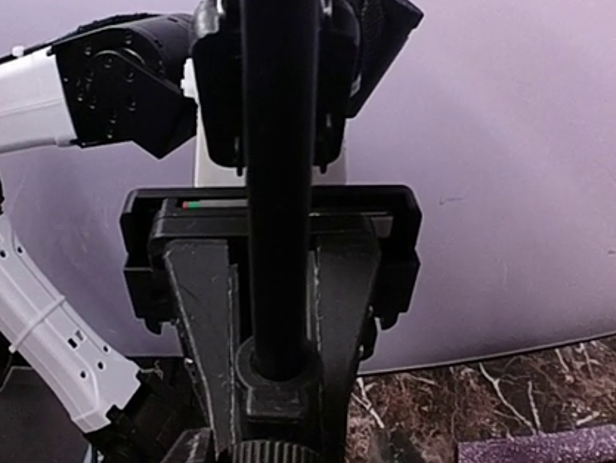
From where the picture was taken, the spot at 479,414 is about 55.0 centimetres away.
Measured from the camera, the spot at 201,238 is 14.6 centimetres away.
The spot at 474,228 is at a depth of 59.8 centimetres.
The spot at 83,39 is at a depth of 21.5 centimetres.
Measured in 3D, the distance from the spot at 479,414 to the spot at 474,228 is 22.4 centimetres.
Measured in 3D, the distance from the spot at 80,221 to the spot at 6,0 is 26.9 centimetres.
The range from the camera to the spot at 80,221 is 56.0 centimetres.
Measured from the camera, the spot at 121,456 is 36.8 centimetres away.
